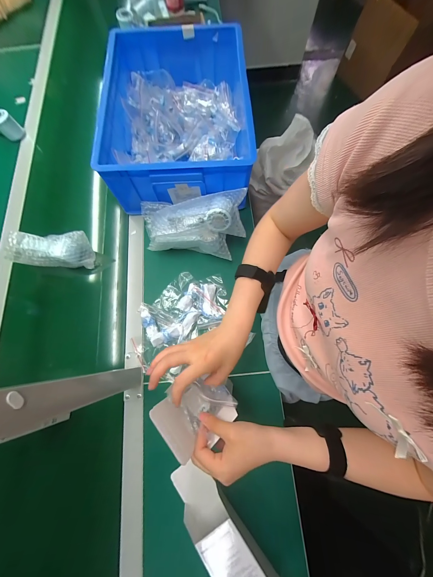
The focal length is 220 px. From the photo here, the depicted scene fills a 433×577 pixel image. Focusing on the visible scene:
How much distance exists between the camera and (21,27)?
33.34 inches

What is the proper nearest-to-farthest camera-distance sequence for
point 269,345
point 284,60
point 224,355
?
point 224,355, point 269,345, point 284,60

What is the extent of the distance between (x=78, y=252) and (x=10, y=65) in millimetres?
932

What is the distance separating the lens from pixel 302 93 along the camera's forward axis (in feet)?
6.33

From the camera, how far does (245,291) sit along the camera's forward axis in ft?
1.10

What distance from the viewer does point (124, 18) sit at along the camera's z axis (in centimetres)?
72.8

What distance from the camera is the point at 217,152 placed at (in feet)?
2.00

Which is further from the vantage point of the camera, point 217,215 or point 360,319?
point 217,215

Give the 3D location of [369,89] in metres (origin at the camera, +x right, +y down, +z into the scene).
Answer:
(1.326, -1.724, 1.894)

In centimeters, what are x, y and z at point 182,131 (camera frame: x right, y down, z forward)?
(-9.8, -45.2, 62.8)

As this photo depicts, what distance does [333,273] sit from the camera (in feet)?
0.70

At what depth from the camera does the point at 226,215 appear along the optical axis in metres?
0.47

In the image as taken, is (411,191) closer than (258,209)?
Yes

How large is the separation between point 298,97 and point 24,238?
93.71 inches

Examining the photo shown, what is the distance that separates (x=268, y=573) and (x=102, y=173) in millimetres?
776

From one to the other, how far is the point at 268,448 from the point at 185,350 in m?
0.16

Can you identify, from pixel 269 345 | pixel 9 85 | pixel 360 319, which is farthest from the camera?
pixel 9 85

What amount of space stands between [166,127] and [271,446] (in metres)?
0.75

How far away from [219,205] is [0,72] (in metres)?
1.13

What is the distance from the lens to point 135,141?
0.61 metres

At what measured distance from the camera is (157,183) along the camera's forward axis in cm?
48.3

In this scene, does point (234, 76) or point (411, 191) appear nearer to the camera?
point (411, 191)

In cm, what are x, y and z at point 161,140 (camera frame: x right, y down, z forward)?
(-16.2, -43.4, 64.0)
